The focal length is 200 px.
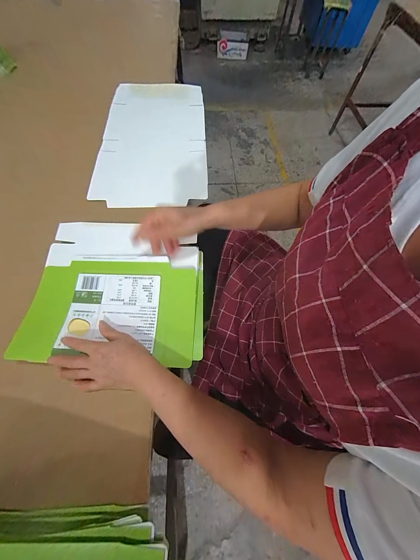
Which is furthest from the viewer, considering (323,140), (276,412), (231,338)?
(323,140)

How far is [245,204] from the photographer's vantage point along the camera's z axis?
1.151ft

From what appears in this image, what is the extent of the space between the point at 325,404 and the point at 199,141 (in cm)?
65.4

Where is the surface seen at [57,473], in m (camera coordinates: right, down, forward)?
(-0.214, 0.271, 0.280)

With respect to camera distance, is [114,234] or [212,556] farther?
[212,556]

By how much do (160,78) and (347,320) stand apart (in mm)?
1713

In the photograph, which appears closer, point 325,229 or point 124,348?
point 325,229

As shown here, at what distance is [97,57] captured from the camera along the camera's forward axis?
3.530 ft

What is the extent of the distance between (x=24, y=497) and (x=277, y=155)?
2012 mm

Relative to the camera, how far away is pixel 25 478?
27.4cm

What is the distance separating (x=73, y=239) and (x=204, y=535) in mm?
1079

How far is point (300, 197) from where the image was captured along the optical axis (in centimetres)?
36.1

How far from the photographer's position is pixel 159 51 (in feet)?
3.569

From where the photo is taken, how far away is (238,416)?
0.263 m

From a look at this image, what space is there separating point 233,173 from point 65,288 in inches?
57.71

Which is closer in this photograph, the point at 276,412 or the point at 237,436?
the point at 237,436

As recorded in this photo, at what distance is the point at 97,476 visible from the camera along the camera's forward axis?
273 mm

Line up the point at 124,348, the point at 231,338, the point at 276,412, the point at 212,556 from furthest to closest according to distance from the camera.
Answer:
the point at 212,556 → the point at 231,338 → the point at 276,412 → the point at 124,348

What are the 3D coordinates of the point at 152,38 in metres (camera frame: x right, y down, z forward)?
(-0.299, -1.258, 1.043)

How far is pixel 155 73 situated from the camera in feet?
3.898

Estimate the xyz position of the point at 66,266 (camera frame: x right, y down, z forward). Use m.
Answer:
(-0.276, -0.027, 0.384)

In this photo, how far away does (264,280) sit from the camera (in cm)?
44.6

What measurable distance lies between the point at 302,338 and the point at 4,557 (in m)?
0.332
